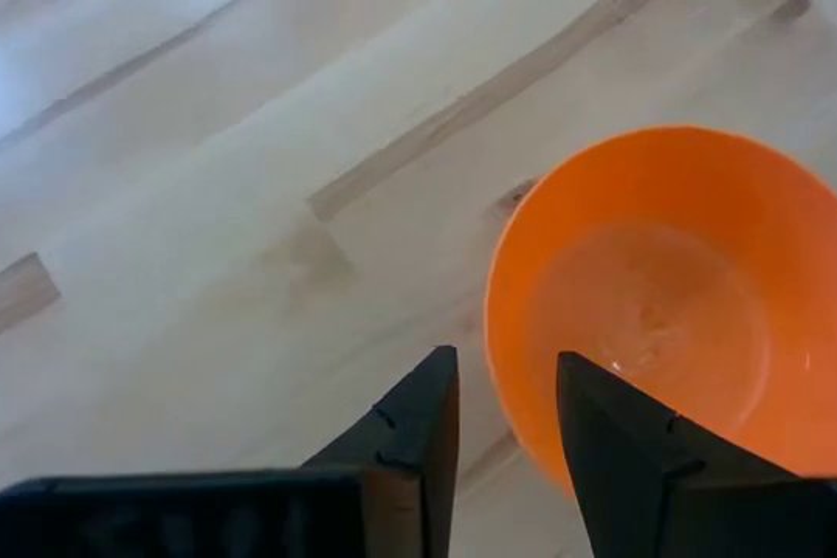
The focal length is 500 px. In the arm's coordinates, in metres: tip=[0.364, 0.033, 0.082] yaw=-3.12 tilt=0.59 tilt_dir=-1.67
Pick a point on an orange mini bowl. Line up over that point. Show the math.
Orange mini bowl: pixel (696, 303)
Where the gripper would land: (480, 386)
Gap right in the picture: about 0.081 m
Gap up in the picture: about 0.030 m
Picture right, in the arm's axes = (cos(yaw), sin(yaw)) = (cos(-3.12), sin(-3.12)) = (-1.000, -0.022)
Picture up, in the arm's axes = (-sin(yaw), cos(yaw)) = (0.022, -1.000)
Move = gap right * picture right + gap up * picture up = 0.081 * (-1.000, -0.022) + 0.030 * (0.022, -1.000) = (-0.080, -0.032) m
Target = tip + move = (0.364, 0.033) + (-0.080, -0.032) = (0.284, 0.001) m
Length of the move = sqrt((-0.080)^2 + (-0.032)^2) = 0.086 m
Lined up to begin with (within 0.02 m)? 0.086 >= 0.02, so no
